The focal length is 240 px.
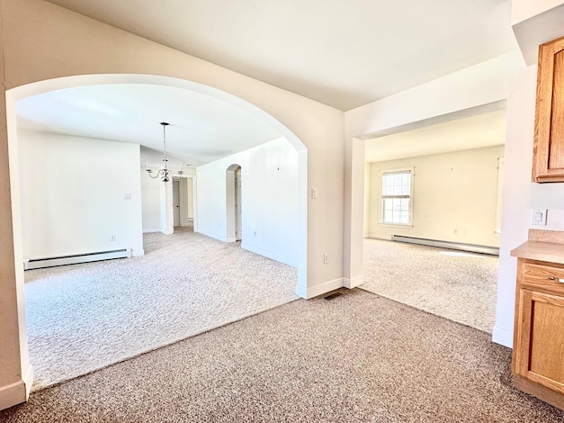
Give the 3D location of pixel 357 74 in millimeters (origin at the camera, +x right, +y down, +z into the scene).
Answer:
(711, -1292, 2262)

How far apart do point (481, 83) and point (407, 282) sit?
2.53m

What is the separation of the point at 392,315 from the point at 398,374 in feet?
2.95

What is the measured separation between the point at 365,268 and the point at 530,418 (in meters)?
2.86

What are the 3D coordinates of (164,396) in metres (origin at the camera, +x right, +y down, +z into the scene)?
(-0.71, 1.11, 1.44)

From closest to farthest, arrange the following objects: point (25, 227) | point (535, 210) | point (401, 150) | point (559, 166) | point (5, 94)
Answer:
point (5, 94)
point (559, 166)
point (535, 210)
point (25, 227)
point (401, 150)

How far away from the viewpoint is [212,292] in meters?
3.12

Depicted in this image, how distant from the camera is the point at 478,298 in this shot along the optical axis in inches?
113

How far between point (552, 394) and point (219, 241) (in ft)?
20.7

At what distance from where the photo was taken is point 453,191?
18.7ft

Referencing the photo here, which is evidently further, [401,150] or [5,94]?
[401,150]

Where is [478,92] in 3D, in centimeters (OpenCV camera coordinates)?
(169, -103, 207)

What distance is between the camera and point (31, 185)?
159 inches

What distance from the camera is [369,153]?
5.96 metres

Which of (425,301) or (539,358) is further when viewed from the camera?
(425,301)

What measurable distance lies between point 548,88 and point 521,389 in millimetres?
1896

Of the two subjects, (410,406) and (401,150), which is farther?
(401,150)

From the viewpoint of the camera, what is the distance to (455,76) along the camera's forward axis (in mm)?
2204

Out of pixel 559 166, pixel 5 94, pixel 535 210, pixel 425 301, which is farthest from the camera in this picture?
pixel 425 301

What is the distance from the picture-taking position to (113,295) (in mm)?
2996

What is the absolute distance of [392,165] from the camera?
272 inches

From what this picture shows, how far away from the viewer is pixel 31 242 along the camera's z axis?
4092mm

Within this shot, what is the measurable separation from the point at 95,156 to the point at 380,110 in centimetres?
501
